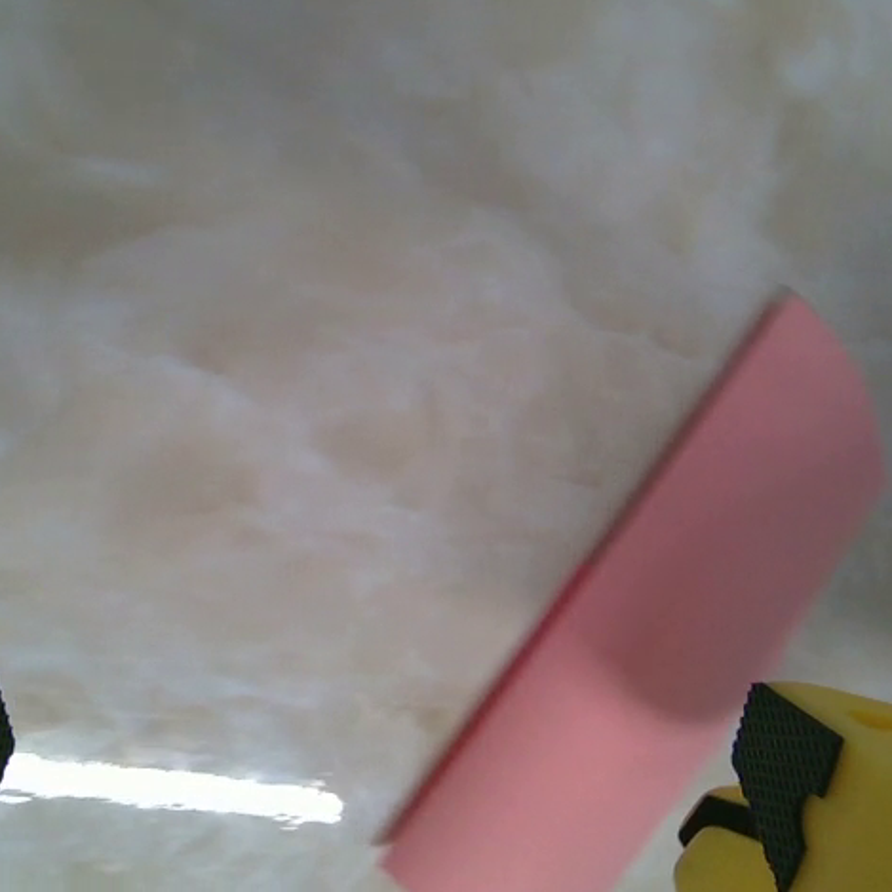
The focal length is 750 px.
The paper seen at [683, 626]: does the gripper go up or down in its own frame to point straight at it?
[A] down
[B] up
A
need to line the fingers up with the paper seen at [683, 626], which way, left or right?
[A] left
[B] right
B
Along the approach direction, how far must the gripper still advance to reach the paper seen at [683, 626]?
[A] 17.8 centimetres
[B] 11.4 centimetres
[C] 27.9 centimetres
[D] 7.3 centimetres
B
